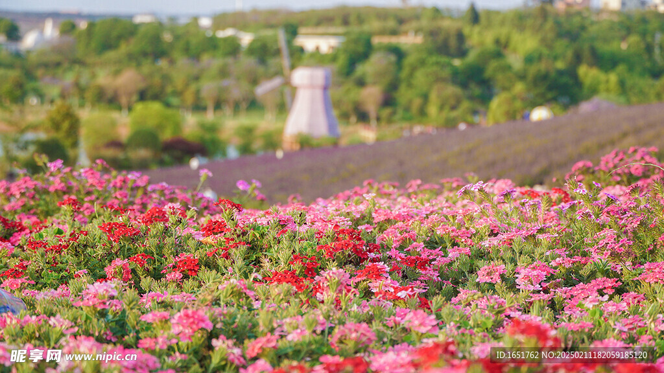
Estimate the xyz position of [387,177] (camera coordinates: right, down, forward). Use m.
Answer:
(0.87, -0.15, 9.09)

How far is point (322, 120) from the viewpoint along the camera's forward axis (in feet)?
85.0

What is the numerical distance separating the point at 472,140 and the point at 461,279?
7.96 m

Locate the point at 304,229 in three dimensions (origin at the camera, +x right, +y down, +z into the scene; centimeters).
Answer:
(-17, 27, 366)

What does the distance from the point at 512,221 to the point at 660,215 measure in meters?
0.89

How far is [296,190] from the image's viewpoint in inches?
376

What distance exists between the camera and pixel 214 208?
5.46 metres

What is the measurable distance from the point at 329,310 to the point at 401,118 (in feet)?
200

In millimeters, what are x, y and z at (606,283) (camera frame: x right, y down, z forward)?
(1456, 514, 3070)

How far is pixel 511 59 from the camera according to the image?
77.3 meters

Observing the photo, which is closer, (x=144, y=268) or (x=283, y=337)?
(x=283, y=337)

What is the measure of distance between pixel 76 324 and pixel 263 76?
73.4 meters

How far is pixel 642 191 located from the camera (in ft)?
15.8

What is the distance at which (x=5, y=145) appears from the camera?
25.8 metres

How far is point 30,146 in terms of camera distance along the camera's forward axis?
26.8m

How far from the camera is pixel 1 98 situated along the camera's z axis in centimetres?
6072

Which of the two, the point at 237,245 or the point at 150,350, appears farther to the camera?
the point at 237,245

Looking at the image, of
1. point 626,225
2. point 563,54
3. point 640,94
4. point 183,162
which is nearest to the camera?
point 626,225

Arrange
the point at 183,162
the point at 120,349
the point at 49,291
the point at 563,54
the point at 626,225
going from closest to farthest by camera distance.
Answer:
the point at 120,349, the point at 49,291, the point at 626,225, the point at 183,162, the point at 563,54

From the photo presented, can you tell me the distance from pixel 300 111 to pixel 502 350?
80.4 feet

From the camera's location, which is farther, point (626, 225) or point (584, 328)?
point (626, 225)

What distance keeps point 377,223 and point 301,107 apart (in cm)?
2233

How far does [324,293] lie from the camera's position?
8.91ft
